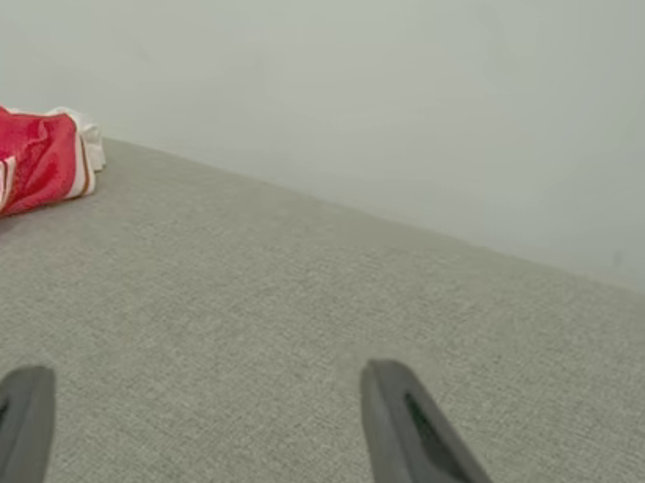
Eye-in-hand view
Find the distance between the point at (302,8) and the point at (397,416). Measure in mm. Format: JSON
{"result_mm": 546}
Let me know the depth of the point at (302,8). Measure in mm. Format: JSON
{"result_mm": 609}
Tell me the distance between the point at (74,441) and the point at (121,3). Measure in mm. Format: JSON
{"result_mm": 539}
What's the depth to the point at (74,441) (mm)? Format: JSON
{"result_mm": 249}
